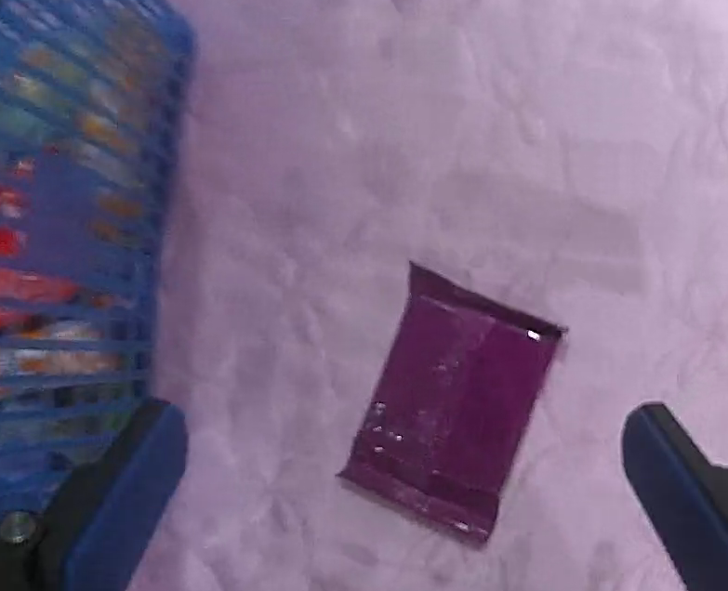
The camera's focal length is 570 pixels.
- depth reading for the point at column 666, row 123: 15.9 centimetres
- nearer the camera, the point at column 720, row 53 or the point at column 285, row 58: the point at column 720, row 53
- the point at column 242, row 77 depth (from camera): 21.2 centimetres
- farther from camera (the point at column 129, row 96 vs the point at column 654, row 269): the point at column 129, row 96
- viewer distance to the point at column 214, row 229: 20.9 centimetres
